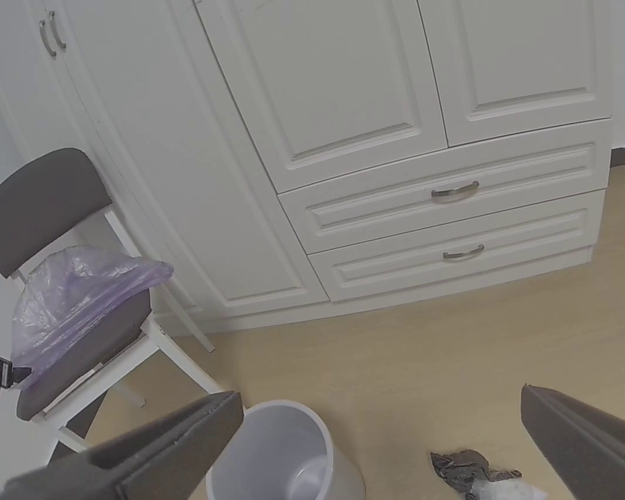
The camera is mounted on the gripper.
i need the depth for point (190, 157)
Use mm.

Maybe 696 mm.

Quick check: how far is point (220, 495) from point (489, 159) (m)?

Looks like 0.813 m.

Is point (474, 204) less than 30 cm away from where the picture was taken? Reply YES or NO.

NO

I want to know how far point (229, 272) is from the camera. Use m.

It's roughly 0.905 m from the lens.

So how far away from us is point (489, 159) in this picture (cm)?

Looks like 55.9 cm.

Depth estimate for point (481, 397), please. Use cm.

55.9 cm or so.

